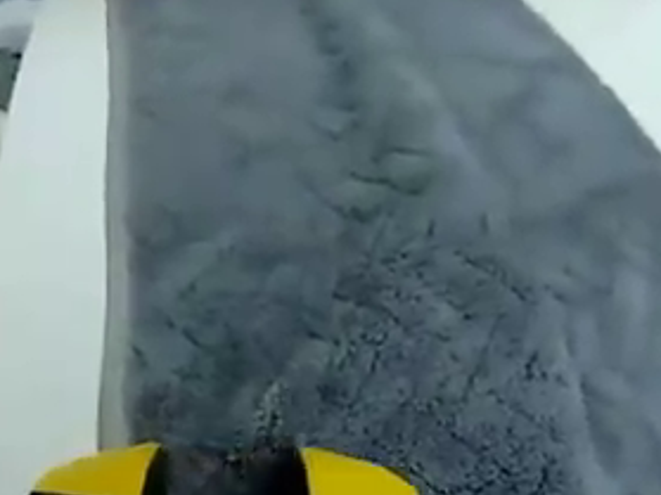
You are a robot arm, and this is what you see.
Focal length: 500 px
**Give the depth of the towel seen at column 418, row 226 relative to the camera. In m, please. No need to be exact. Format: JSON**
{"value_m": 0.18}

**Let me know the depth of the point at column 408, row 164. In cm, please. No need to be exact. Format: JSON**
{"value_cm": 20}

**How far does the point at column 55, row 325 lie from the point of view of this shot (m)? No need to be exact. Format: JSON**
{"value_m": 0.14}

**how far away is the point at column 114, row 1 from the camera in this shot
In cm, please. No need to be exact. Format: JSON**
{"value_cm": 25}

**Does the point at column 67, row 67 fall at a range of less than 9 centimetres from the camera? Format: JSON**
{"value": false}

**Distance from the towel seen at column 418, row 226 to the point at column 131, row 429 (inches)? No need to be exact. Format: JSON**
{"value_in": 5}

